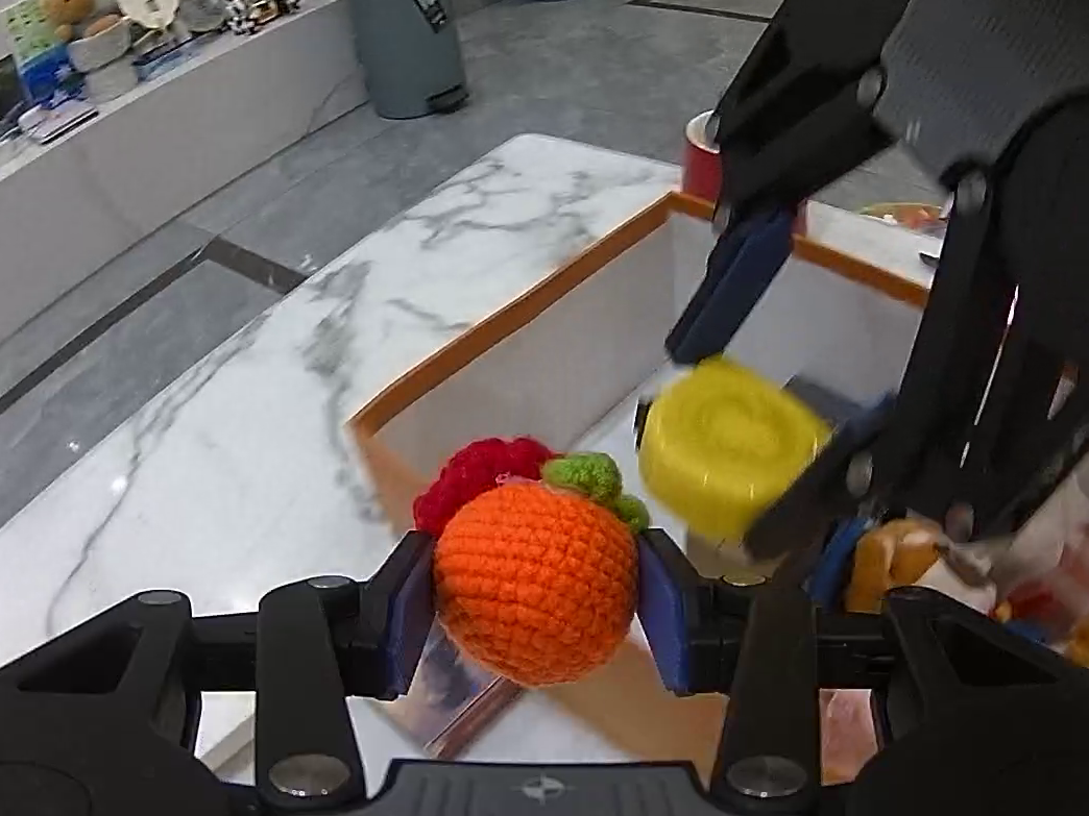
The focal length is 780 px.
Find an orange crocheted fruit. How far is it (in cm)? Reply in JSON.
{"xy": [534, 582], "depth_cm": 12.1}
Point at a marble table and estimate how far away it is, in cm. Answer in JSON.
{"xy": [174, 460], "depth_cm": 45.3}
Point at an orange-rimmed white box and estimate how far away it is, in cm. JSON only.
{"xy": [498, 335], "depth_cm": 34.7}
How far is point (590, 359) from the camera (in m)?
0.41
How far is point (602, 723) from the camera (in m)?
0.29
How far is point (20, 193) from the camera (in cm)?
125.5
